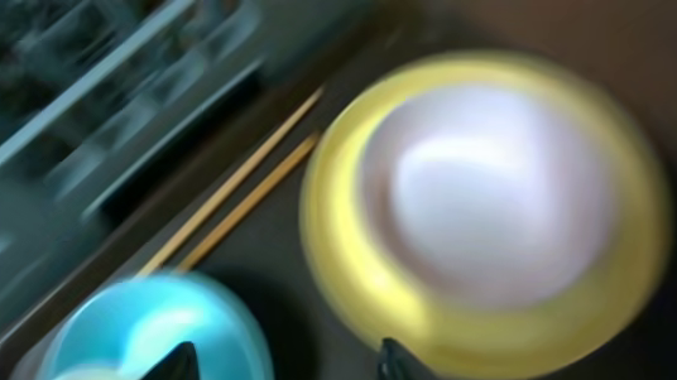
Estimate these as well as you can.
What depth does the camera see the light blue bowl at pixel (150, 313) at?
approximately 23.8 cm
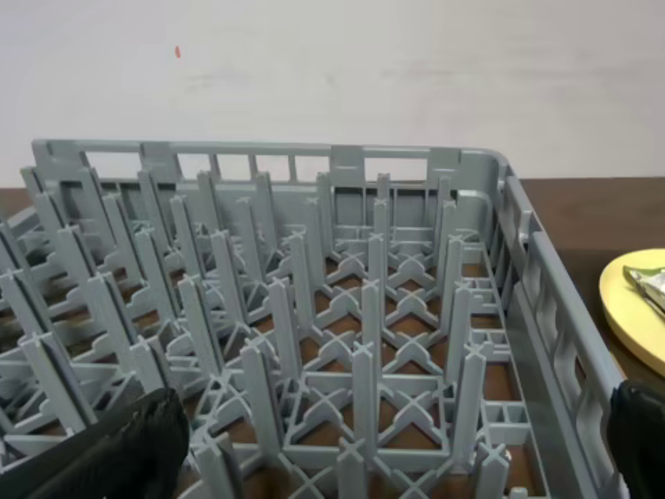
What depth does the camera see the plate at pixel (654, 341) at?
approximately 33.8 cm
